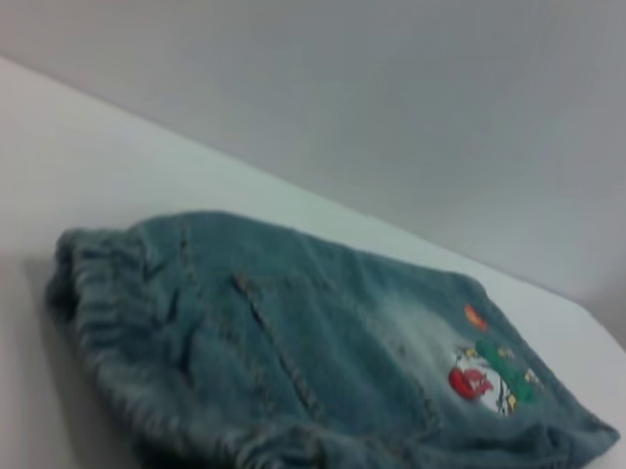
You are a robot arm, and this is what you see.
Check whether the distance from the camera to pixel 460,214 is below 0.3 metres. No
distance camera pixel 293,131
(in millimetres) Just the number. 571
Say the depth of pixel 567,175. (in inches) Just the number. 29.3
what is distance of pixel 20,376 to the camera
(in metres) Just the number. 0.275
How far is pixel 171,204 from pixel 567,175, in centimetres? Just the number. 45.0
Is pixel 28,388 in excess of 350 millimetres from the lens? No
